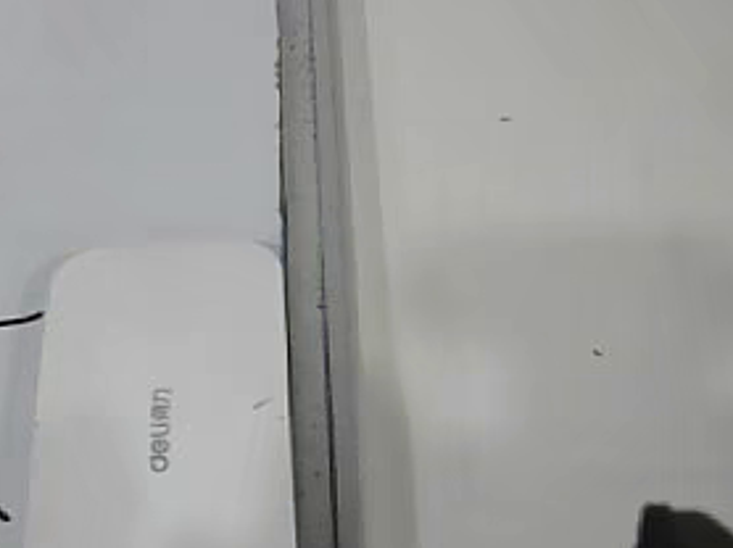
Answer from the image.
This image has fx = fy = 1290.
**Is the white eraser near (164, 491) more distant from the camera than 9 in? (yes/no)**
Yes

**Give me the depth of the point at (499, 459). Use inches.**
13.6 in

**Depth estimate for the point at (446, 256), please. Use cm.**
38.4 cm

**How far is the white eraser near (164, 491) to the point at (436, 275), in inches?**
4.8 in

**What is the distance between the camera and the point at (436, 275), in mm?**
380 mm

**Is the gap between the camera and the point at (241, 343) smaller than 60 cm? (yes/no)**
Yes

